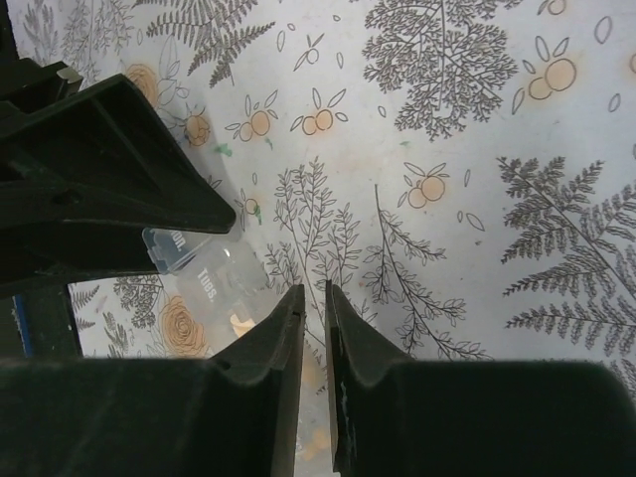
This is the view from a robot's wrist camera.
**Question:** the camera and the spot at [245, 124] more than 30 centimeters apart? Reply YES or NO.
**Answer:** NO

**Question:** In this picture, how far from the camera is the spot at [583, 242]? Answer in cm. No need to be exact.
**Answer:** 14

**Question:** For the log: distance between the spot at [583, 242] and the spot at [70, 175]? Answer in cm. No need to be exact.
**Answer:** 19

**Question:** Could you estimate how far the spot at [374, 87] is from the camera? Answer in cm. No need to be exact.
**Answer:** 17

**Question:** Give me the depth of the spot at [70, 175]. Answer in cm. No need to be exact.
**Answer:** 14

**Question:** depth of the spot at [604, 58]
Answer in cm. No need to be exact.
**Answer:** 13

